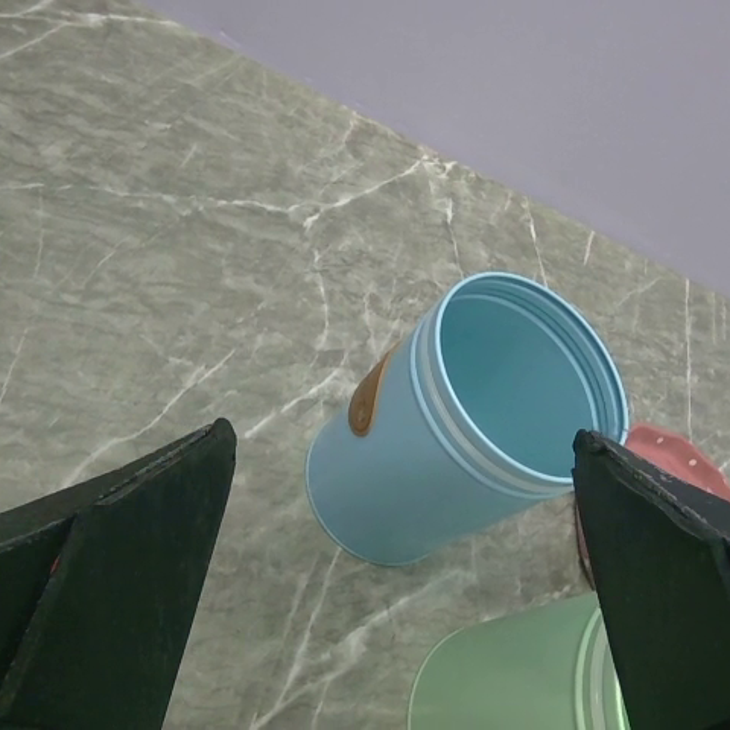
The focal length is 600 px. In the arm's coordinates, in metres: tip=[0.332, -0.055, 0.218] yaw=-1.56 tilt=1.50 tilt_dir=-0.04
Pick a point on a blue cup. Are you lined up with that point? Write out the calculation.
Blue cup: pixel (455, 432)
Spot straight below the gripper: (209, 604)
Error right in the picture ~ 0.053 m
Error up in the picture ~ 0.044 m
Picture right, in the arm's axes = (cos(yaw), sin(yaw)) = (cos(-1.56), sin(-1.56)) = (0.011, -1.000)
Picture up, in the arm's axes = (-sin(yaw), cos(yaw)) = (1.000, 0.011)
Move = error right * picture right + error up * picture up = 0.053 * (0.011, -1.000) + 0.044 * (1.000, 0.011) = (0.045, -0.053) m
Goal = tip + move = (0.332, -0.055) + (0.045, -0.053) = (0.377, -0.108) m
Length of the move = sqrt(0.045**2 + (-0.053)**2) = 0.070 m
Lined up (within 0.02 m)? 0.070 >= 0.02, so no
